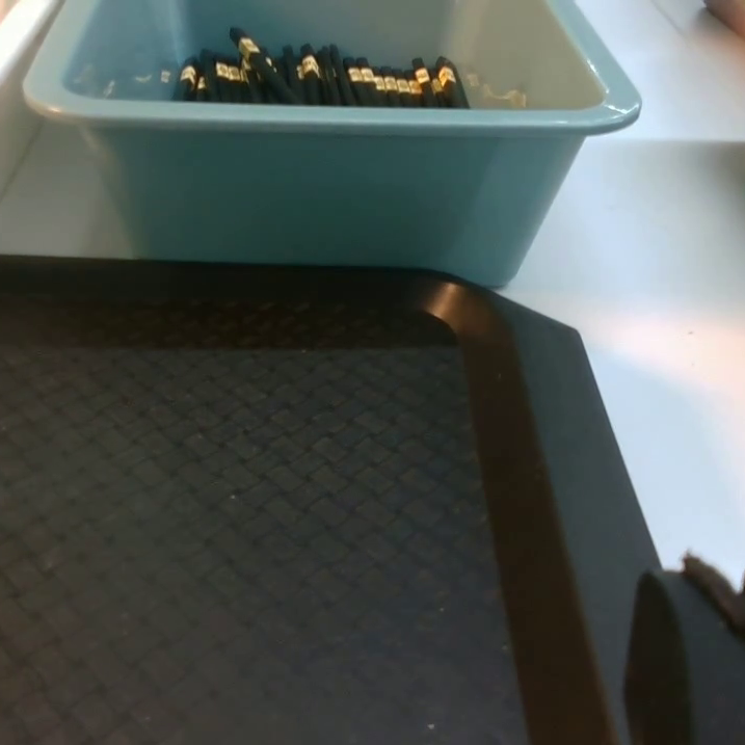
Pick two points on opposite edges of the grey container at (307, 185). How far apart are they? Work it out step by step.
Actual size ≈ 18.9 cm
Edges: (87, 142), (582, 142)
Apparent size = 582 - 87 = 495 px
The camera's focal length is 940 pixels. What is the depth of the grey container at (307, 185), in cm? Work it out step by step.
Distance from the camera = focal length * actual size / apparent size = 940 * 18.9 / 495 = 35.9 cm
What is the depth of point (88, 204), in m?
0.455
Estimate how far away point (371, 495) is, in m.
0.311
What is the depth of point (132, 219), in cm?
39.1
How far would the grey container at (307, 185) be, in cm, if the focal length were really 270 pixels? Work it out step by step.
Distance from the camera = focal length * actual size / apparent size = 270 * 18.9 / 495 = 10.3 cm
